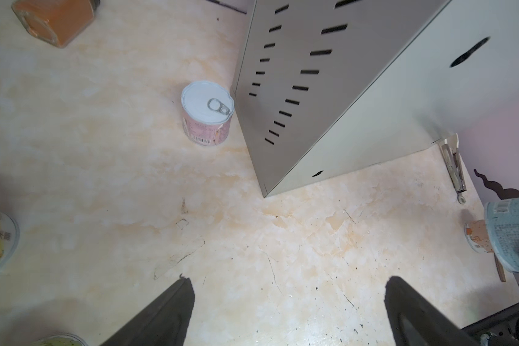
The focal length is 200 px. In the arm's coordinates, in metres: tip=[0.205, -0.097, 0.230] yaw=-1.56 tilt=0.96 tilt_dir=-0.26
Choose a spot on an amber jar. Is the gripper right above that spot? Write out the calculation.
Amber jar: pixel (53, 19)
Going straight down, the gripper lands at: (227, 284)
Gap right in the picture ≈ -0.275 m
Gap up in the picture ≈ 0.311 m
Picture right, in the arm's axes = (cos(yaw), sin(yaw)) = (cos(-1.56), sin(-1.56)) = (0.011, -1.000)
Picture up, in the arm's axes = (-sin(yaw), cos(yaw)) = (1.000, 0.011)
Move = gap right · picture right + gap up · picture up = -0.275 · (0.011, -1.000) + 0.311 · (1.000, 0.011) = (0.308, 0.278) m
Goal = tip + move = (0.205, -0.097) + (0.308, 0.278) = (0.513, 0.181) m
Distance to move = √(0.308² + 0.278²) = 0.415 m
Lined up (within 0.02 m)? 0.415 ≥ 0.02, so no
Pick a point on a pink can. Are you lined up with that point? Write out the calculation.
Pink can: pixel (207, 102)
Going straight down, the gripper lands at: (227, 284)
Gap right in the picture ≈ -0.062 m
Gap up in the picture ≈ 0.231 m
Picture right, in the arm's axes = (cos(yaw), sin(yaw)) = (cos(-1.56), sin(-1.56)) = (0.011, -1.000)
Picture up, in the arm's axes = (-sin(yaw), cos(yaw)) = (1.000, 0.011)
Move = gap right · picture right + gap up · picture up = -0.062 · (0.011, -1.000) + 0.231 · (1.000, 0.011) = (0.230, 0.065) m
Goal = tip + move = (0.205, -0.097) + (0.230, 0.065) = (0.435, -0.032) m
Distance to move = √(0.230² + 0.065²) = 0.239 m
Lined up (within 0.02 m)? 0.239 ≥ 0.02, so no
